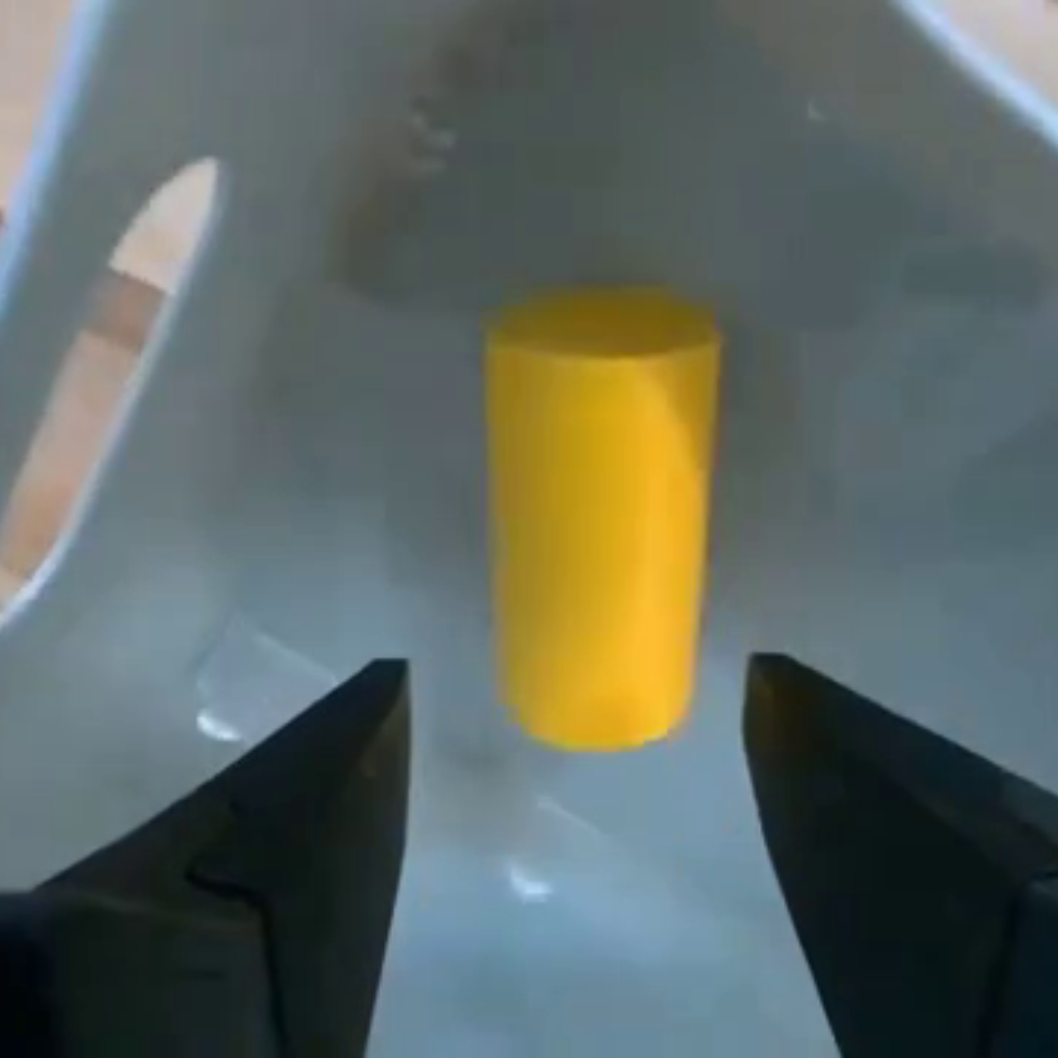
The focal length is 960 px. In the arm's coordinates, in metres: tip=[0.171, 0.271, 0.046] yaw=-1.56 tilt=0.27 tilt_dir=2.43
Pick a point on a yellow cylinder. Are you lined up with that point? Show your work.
Yellow cylinder: pixel (601, 515)
Where the gripper would land: (608, 576)
Offset right in the image ≈ -0.001 m
Offset up in the image ≈ 0.009 m
Image right, in the arm's axes = (cos(yaw), sin(yaw)) = (cos(-1.56), sin(-1.56)) = (0.011, -1.000)
Image up, in the arm's axes = (-sin(yaw), cos(yaw)) = (1.000, 0.011)
Move = offset right × image right + offset up × image up = -0.001 × (0.011, -1.000) + 0.009 × (1.000, 0.011) = (0.009, 0.001) m
Target = tip + move = (0.171, 0.271) + (0.009, 0.001) = (0.180, 0.272) m
Length of the move = √(0.009² + 0.001²) = 0.009 m
Lined up (within 0.02 m)? 0.009 < 0.02, so yes
